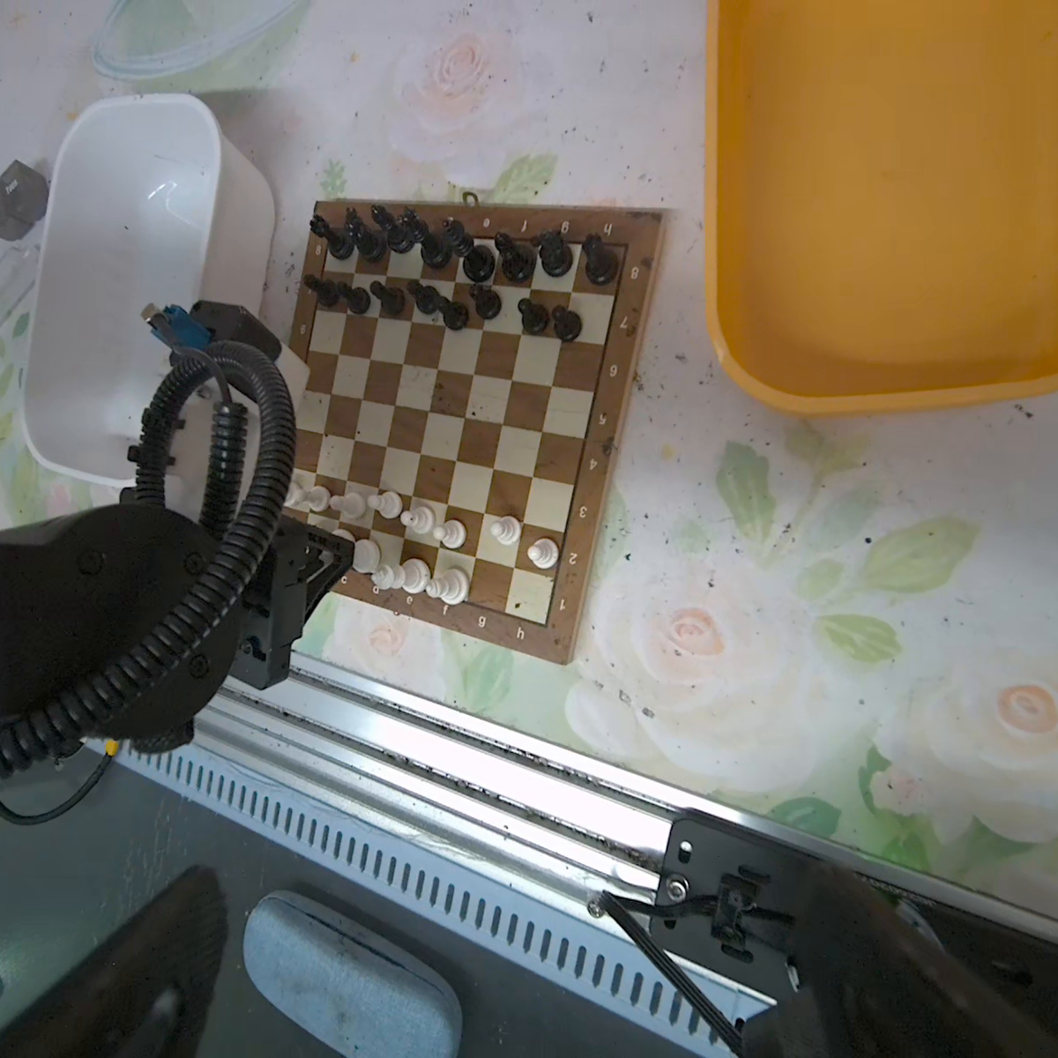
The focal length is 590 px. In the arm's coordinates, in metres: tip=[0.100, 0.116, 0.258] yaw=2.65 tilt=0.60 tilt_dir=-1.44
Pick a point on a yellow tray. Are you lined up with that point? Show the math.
Yellow tray: at (949, 152)
Going straight down, the gripper lands at: (672, 659)
Gap right in the image ≈ 0.132 m
Gap up in the image ≈ 0.237 m
Image right, in the arm's axes = (cos(yaw), sin(yaw)) = (cos(2.65), sin(2.65)) = (-0.882, 0.472)
Image up, in the arm's axes = (-sin(yaw), cos(yaw)) = (-0.472, -0.882)
Move = gap right * image right + gap up * image up = 0.132 * (-0.882, 0.472) + 0.237 * (-0.472, -0.882) = (-0.228, -0.147) m
Goal = tip + move = (0.100, 0.116) + (-0.228, -0.147) = (-0.128, -0.031) m
Length of the move = sqrt((-0.228)^2 + (-0.147)^2) = 0.271 m
Lined up (within 0.02 m)? 0.271 >= 0.02, so no
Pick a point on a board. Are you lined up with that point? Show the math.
Board: at (473, 420)
Going straight down, the gripper lands at: (672, 659)
Gap right in the image ≈ -0.116 m
Gap up in the image ≈ 0.131 m
Image right, in the arm's axes = (cos(yaw), sin(yaw)) = (cos(2.65), sin(2.65)) = (-0.882, 0.472)
Image up, in the arm's axes = (-sin(yaw), cos(yaw)) = (-0.472, -0.882)
Move = gap right * image right + gap up * image up = -0.116 * (-0.882, 0.472) + 0.131 * (-0.472, -0.882) = (0.040, -0.170) m
Goal = tip + move = (0.100, 0.116) + (0.040, -0.170) = (0.140, -0.054) m
Length of the move = sqrt(0.040^2 + (-0.170)^2) = 0.175 m
Lined up (within 0.02 m)? 0.175 >= 0.02, so no
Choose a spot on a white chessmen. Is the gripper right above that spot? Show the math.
White chessmen: at (450, 585)
Going straight down, the gripper lands at: (672, 659)
Gap right in the image ≈ -0.127 m
Gap up in the image ≈ 0.038 m
Image right, in the arm's axes = (cos(yaw), sin(yaw)) = (cos(2.65), sin(2.65)) = (-0.882, 0.472)
Image up, in the arm's axes = (-sin(yaw), cos(yaw)) = (-0.472, -0.882)
Move = gap right * image right + gap up * image up = -0.127 * (-0.882, 0.472) + 0.038 * (-0.472, -0.882) = (0.094, -0.093) m
Goal = tip + move = (0.100, 0.116) + (0.094, -0.093) = (0.194, 0.023) m
Length of the move = sqrt(0.094^2 + (-0.093)^2) = 0.132 m
Lined up (within 0.02 m)? 0.132 >= 0.02, so no
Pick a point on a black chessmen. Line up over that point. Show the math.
Black chessmen: at (596, 255)
Going straight down, the gripper lands at: (672, 659)
Gap right in the image ≈ -0.034 m
Gap up in the image ≈ 0.204 m
Image right, in the arm's axes = (cos(yaw), sin(yaw)) = (cos(2.65), sin(2.65)) = (-0.882, 0.472)
Image up, in the arm's axes = (-sin(yaw), cos(yaw)) = (-0.472, -0.882)
Move = gap right * image right + gap up * image up = -0.034 * (-0.882, 0.472) + 0.204 * (-0.472, -0.882) = (-0.066, -0.196) m
Goal = tip + move = (0.100, 0.116) + (-0.066, -0.196) = (0.034, -0.080) m
Length of the move = sqrt((-0.066)^2 + (-0.196)^2) = 0.207 m
Lined up already (within 0.02 m)? 0.207 >= 0.02, so no
